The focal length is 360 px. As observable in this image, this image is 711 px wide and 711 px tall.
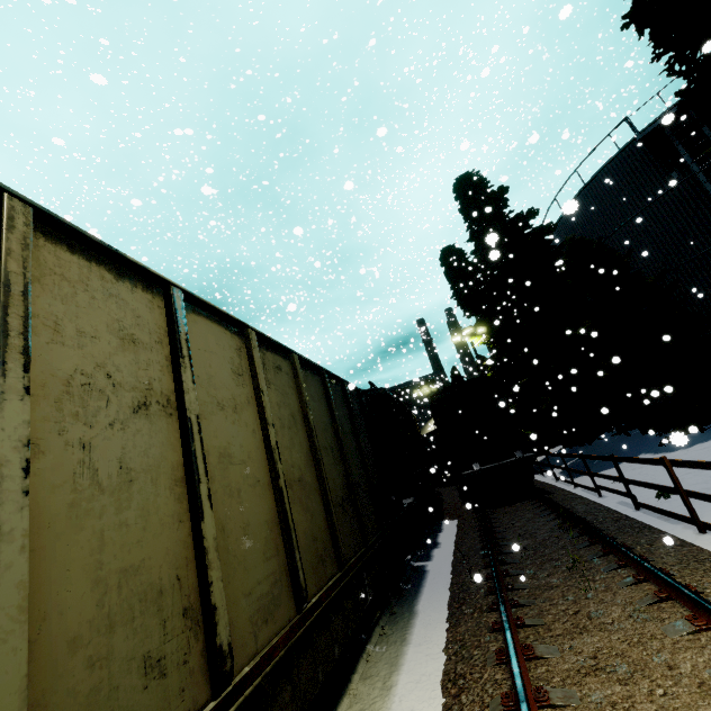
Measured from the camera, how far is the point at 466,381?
52.7ft

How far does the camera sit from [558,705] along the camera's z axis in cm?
328

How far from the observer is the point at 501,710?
3400mm

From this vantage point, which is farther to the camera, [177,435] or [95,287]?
[177,435]

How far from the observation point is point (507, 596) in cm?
572

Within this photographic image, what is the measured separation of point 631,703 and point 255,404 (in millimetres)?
4311

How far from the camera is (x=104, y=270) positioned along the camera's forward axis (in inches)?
96.9

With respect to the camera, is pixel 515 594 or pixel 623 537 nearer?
pixel 515 594

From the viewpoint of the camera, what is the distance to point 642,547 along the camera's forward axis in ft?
20.3

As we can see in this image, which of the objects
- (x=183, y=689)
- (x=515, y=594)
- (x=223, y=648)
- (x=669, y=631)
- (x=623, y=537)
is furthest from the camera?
(x=623, y=537)

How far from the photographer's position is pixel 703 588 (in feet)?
14.5

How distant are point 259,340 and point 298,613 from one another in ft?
9.27

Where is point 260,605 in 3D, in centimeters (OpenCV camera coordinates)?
(-73, 193, 277)

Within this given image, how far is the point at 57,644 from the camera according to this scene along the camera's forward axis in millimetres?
1516

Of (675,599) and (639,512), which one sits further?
(639,512)

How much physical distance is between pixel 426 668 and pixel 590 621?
2138mm

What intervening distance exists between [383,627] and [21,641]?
582 centimetres

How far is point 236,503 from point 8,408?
1751 mm

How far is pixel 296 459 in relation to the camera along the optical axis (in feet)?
13.8

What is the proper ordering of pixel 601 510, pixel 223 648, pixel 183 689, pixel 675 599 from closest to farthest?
1. pixel 183 689
2. pixel 223 648
3. pixel 675 599
4. pixel 601 510

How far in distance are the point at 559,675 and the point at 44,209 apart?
19.4 ft

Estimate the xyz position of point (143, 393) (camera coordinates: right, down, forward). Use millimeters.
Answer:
(-1418, 254, 2413)

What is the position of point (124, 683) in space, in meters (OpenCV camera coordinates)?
(-1.09, 1.55, 1.70)
